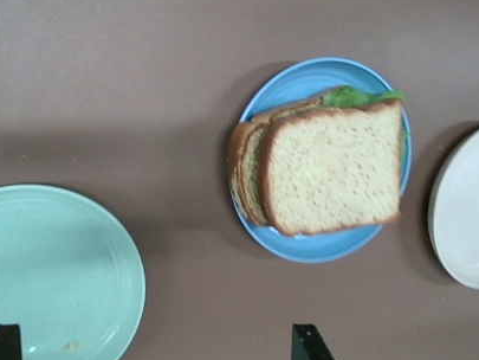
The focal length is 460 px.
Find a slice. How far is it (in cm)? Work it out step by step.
Pixel: (331, 160)
Endpoints: (325, 108), (340, 229)
Size in the image = √((340 − 325)² + (229 − 108)²) = 122 px
Physical size ≈ 10.9 cm
Depth = focal length × physical size ÷ size in the image = 460 × 10.9 ÷ 122 = 41.1 cm
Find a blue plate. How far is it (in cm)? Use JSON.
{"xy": [305, 78], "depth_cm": 43.2}
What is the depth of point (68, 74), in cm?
38.1
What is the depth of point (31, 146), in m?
0.38
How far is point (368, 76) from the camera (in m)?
0.45
